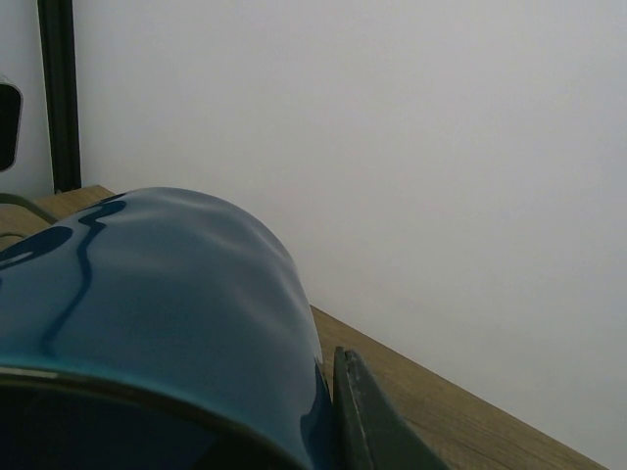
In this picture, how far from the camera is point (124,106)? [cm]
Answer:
53
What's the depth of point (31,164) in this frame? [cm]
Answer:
58
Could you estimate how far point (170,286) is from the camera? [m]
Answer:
0.07
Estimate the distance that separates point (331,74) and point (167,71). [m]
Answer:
0.23
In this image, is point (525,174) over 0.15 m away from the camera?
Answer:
yes
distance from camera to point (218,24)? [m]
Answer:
0.42
